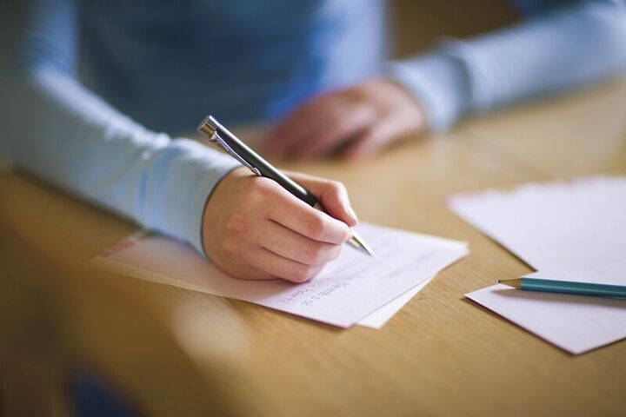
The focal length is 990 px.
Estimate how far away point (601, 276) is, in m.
0.584
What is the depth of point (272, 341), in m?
0.526
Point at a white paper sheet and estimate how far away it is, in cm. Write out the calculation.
Pixel: (306, 299)
Endpoints: (95, 260), (460, 257)
Size in pixels = √((460 - 95)² + (260 - 257)²) = 365 px
True size ≈ 21.8 cm
Distance from the camera = focal length · true size / size in pixels = 990 · 21.8 / 365 = 59.1 cm
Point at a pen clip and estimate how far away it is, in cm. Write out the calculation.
Pixel: (233, 153)
Endpoints: (212, 135), (260, 175)
Size in pixels = √((260 - 212)² + (175 - 135)²) = 62 px
True size ≈ 3.5 cm
Distance from the camera = focal length · true size / size in pixels = 990 · 3.5 / 62 = 55.9 cm
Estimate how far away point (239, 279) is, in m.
0.585
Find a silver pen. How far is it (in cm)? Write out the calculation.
Pixel: (265, 169)
Endpoints: (203, 121), (373, 253)
Size in pixels = √((373 - 203)² + (253 - 121)²) = 215 px
True size ≈ 12.4 cm
Distance from the camera = focal length · true size / size in pixels = 990 · 12.4 / 215 = 57.1 cm
